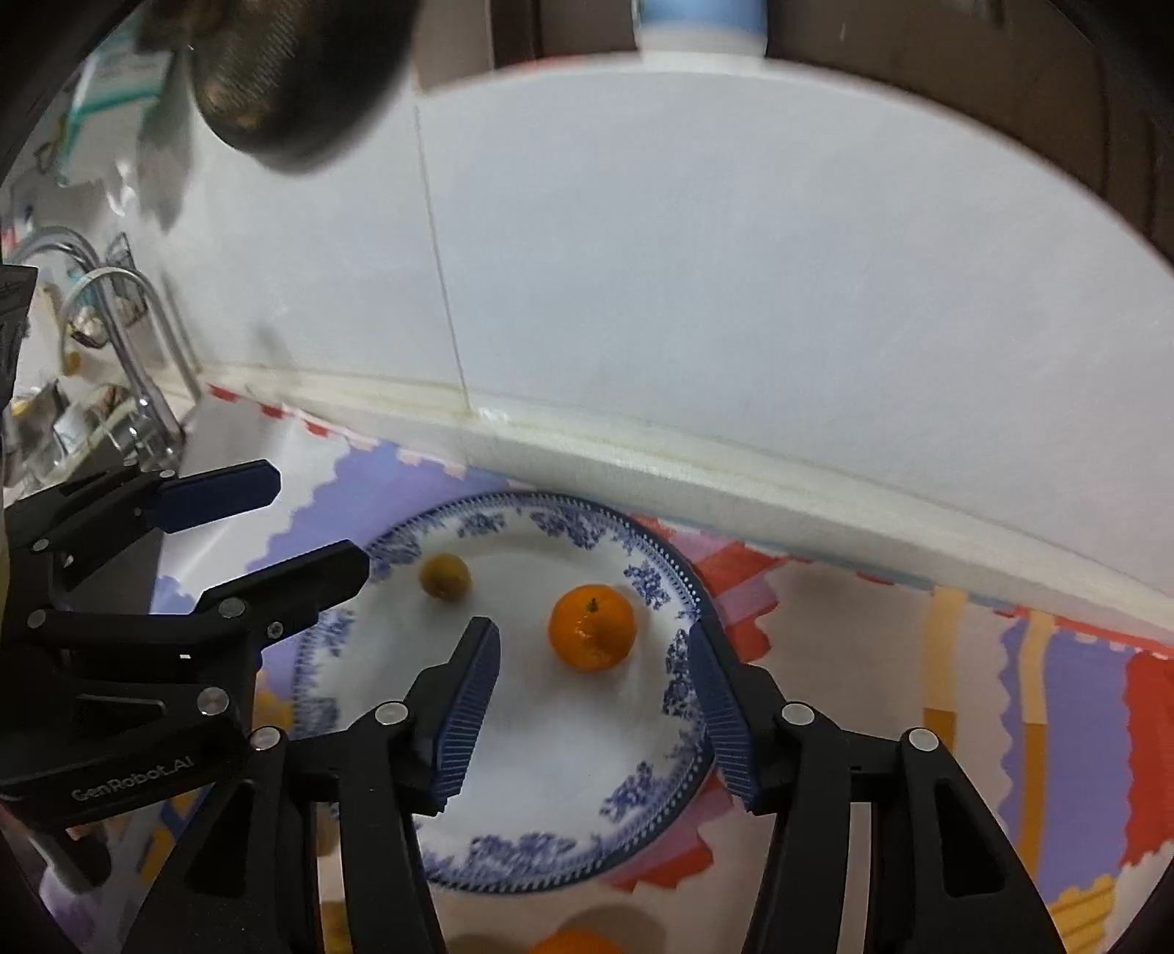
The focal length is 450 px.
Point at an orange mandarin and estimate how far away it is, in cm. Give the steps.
Location: (591, 627)
Edges: (547, 638), (635, 618)
Apparent size = √((635 - 547)² + (638 - 618)²) = 90 px
Real size ≈ 4.1 cm
Depth = focal length × real size / apparent size = 450 × 4.1 / 90 = 20.5 cm
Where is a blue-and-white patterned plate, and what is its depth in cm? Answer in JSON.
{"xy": [557, 851], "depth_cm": 13.9}
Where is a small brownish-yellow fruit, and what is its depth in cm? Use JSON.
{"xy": [444, 577], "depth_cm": 22.4}
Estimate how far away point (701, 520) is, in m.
0.250
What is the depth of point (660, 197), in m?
0.153
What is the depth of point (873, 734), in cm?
17.0
